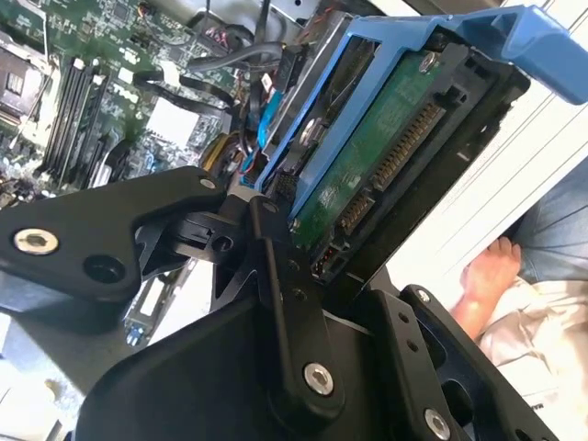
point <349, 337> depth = 4 inches
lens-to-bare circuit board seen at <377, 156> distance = 4 inches
